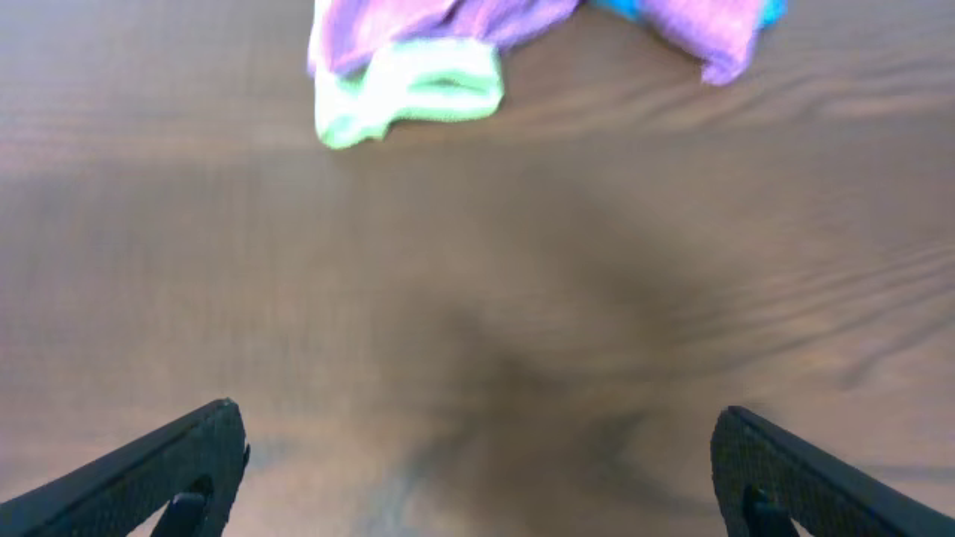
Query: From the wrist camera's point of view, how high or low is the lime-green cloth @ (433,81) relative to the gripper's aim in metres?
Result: up by 0.051 metres
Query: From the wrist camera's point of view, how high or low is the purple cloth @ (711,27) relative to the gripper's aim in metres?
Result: up by 0.083 metres
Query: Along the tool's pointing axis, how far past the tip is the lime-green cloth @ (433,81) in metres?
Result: 0.256 metres
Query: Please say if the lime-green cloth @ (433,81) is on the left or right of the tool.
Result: left
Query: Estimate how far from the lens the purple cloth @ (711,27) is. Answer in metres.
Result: 0.326 metres
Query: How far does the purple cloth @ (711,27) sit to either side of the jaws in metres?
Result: right by 0.159 metres
